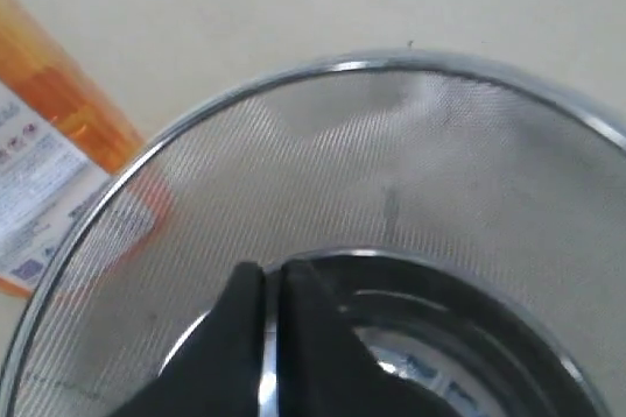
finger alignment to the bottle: 8.7 cm to the left / 0.7 cm up
